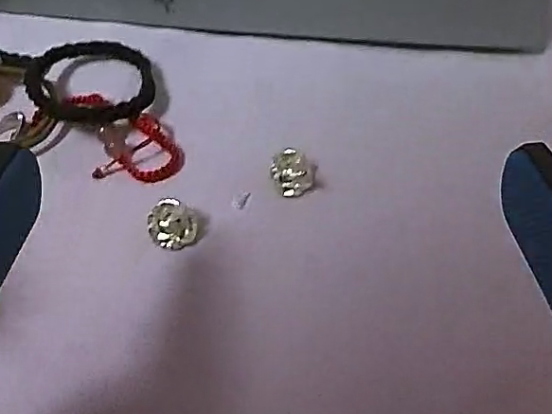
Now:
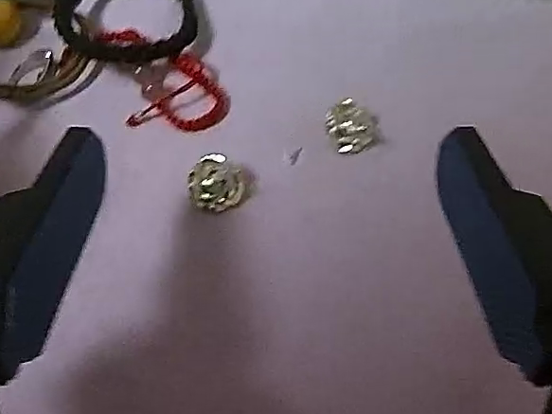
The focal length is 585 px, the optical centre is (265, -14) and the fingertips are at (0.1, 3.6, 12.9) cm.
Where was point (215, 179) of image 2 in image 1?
[171, 220]
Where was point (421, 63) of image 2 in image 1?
[359, 117]
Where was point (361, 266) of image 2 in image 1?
[304, 293]
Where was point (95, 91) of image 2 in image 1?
[63, 148]
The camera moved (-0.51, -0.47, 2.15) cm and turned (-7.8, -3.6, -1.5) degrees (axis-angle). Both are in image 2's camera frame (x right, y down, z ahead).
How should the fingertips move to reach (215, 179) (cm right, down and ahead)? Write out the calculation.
In image 1: (171, 220)
Lens distortion: too large to triangulate
Depth: about 14.2 cm
Right of the camera: about -1.3 cm
Down from the camera: about 4.9 cm
From the fingertips = (right, down, depth) - fingertips = (-1.3, 4.9, 14.2) - (0.1, 3.6, 12.9) = (-1.4, 1.3, 1.3) cm
Is that point where the fingertips would close? maybe
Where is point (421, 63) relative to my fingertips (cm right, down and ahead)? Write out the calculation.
In image 1: (359, 117)
Lens distortion: too large to triangulate
Depth: about 18.1 cm
Right of the camera: about 5.0 cm
Down from the camera: about 2.4 cm
From the fingertips = (right, down, depth) - fingertips = (5.0, 2.4, 18.1) - (0.1, 3.6, 12.9) = (4.9, -1.2, 5.2) cm
Is that point where the fingertips would close? no
